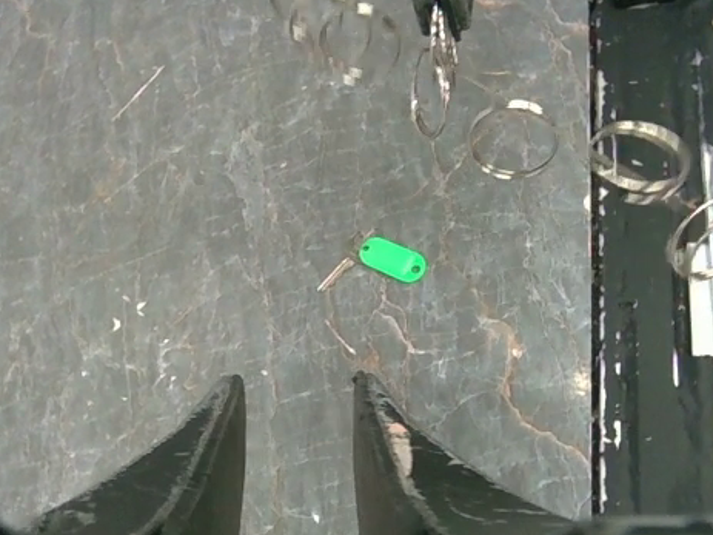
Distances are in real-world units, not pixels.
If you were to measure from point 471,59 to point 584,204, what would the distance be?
14.9 cm

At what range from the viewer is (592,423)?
15.29 inches

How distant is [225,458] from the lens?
10.8 cm

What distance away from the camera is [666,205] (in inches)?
16.69

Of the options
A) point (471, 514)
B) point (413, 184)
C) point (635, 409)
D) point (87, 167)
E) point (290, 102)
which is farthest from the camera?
point (87, 167)

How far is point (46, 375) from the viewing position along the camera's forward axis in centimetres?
51.7

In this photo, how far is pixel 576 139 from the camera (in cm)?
46.2

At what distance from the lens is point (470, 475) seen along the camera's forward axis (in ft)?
0.301

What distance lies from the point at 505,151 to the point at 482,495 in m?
0.413

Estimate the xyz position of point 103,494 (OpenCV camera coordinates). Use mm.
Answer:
(-32, 29, 81)

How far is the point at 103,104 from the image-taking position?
2.055 feet

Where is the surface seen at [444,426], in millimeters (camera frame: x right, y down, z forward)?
(53, 98, 409)

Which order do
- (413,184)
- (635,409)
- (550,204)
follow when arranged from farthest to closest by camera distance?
(413,184), (550,204), (635,409)

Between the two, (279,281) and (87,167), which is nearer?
(279,281)

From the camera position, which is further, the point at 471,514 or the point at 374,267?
the point at 374,267

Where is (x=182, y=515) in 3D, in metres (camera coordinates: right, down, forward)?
(-0.021, 0.029, 0.075)

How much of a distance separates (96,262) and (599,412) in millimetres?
404

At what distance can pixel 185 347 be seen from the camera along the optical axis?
1.601ft

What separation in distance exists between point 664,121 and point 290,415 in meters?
0.309

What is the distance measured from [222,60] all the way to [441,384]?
1.177 ft

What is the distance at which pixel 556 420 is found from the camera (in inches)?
15.40

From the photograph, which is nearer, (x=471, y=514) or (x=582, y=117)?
(x=471, y=514)

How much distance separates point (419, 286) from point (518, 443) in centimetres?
12.0
